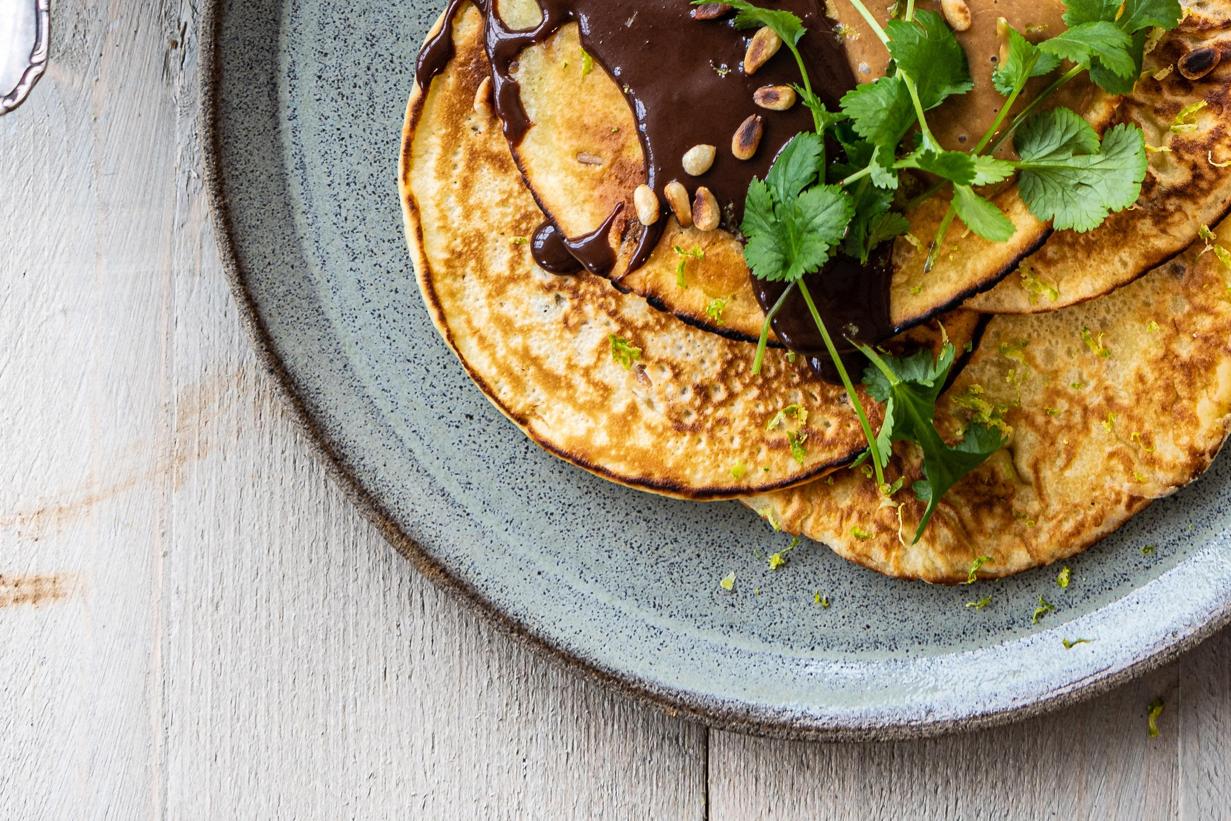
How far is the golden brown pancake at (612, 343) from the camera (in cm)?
105.6
